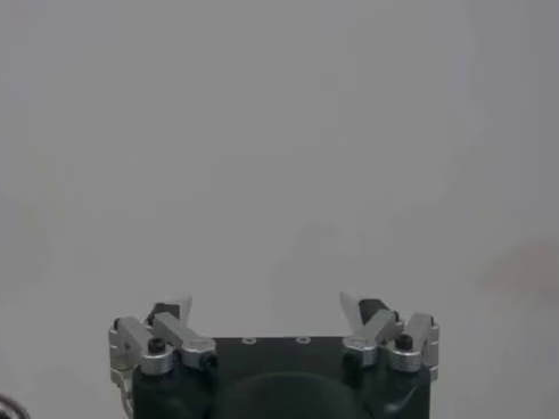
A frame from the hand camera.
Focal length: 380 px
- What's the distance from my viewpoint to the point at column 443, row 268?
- I'd estimate 412 mm.
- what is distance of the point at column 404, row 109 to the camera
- Somewhere near 390 mm.
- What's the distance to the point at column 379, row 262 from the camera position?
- Its depth is about 418 mm.
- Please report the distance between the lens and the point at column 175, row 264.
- Approximately 390 mm.
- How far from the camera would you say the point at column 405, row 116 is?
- It's about 391 mm away.
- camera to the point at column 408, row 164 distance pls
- Roughly 403 mm.
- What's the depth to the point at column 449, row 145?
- Around 396 mm.
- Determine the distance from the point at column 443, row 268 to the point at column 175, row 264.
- ~285 mm
